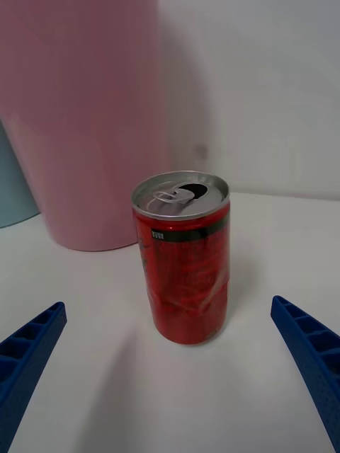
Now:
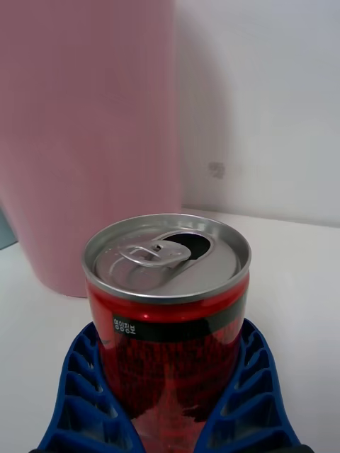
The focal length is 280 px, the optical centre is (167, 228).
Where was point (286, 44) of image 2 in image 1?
[249, 46]
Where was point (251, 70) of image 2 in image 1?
[223, 67]
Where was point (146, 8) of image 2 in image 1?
[136, 23]
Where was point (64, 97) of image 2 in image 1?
[78, 87]
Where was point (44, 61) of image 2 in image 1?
[65, 62]
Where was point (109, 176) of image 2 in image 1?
[111, 148]
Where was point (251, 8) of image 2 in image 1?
[220, 19]
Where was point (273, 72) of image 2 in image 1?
[241, 68]
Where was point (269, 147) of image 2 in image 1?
[242, 130]
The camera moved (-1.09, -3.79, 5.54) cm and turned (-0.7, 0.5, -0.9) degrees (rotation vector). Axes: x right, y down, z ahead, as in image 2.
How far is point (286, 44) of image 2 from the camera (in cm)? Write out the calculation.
In image 1: (249, 46)
Lens distortion: too large to triangulate
Depth by eye ≈ 21.4 cm
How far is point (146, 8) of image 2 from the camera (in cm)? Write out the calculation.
In image 1: (136, 23)
Lens distortion: too large to triangulate
Depth by eye ≈ 14.2 cm
